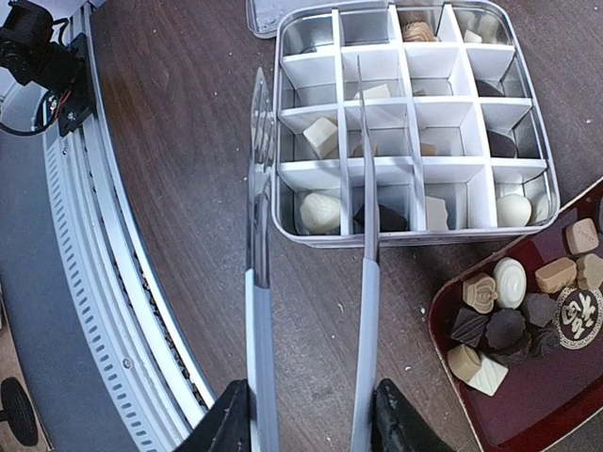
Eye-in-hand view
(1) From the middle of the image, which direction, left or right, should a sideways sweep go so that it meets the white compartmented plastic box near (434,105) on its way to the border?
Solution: Right.
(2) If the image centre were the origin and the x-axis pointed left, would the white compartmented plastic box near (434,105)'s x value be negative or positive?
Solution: Negative.
